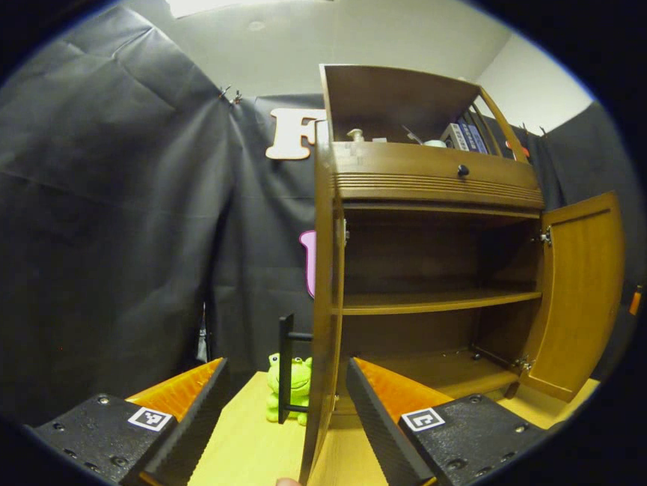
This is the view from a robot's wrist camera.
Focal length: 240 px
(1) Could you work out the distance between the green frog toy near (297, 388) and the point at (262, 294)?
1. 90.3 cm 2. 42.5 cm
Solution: 2
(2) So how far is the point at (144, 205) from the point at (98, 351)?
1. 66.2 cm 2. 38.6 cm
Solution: 2
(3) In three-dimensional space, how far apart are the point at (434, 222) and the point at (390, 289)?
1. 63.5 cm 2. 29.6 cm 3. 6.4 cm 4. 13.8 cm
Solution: 2
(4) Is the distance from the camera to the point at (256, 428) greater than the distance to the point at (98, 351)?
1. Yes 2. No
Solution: 1
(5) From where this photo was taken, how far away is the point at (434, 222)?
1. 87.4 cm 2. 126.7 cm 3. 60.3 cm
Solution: 3
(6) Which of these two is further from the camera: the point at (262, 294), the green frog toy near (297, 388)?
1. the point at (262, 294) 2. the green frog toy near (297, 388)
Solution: 1
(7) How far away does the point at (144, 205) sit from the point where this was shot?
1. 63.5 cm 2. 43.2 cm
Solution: 2
